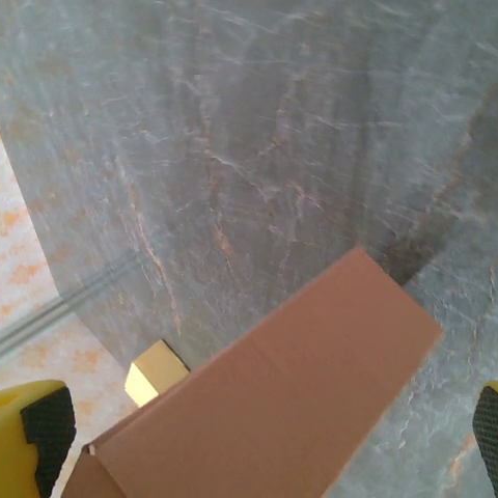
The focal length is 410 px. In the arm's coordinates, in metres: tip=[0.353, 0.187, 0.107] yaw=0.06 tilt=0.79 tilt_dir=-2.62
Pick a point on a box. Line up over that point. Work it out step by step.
Box: pixel (269, 420)
Spot straight below the gripper: (446, 212)
Offset right in the image ~ -0.002 m
Offset up in the image ~ -0.015 m
Image right, in the arm's axes = (cos(yaw), sin(yaw)) = (cos(0.06), sin(0.06)) = (0.998, 0.060)
Image up, in the arm's axes = (-sin(yaw), cos(yaw)) = (-0.060, 0.998)
Move = offset right * image right + offset up * image up = -0.002 * (0.998, 0.060) + (-0.015) * (-0.060, 0.998) = (-0.001, -0.015) m
Target = tip + move = (0.353, 0.187) + (-0.001, -0.015) = (0.352, 0.172) m
Length of the move = sqrt((-0.001)**2 + (-0.015)**2) = 0.015 m
Lined up to begin with (within 0.02 m)? 0.015 < 0.02, so yes
